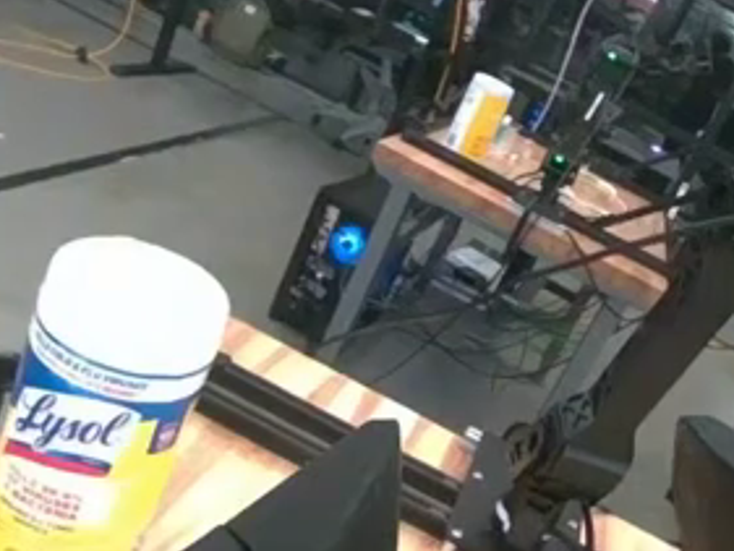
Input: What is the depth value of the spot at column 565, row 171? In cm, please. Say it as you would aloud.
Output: two hundred four centimetres
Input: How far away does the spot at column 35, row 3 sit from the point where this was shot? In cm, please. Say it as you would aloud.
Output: four hundred ninety-three centimetres
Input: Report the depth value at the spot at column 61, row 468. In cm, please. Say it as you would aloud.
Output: fifty-one centimetres
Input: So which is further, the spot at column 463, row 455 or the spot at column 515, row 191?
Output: the spot at column 515, row 191
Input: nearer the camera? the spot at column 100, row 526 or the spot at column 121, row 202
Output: the spot at column 100, row 526
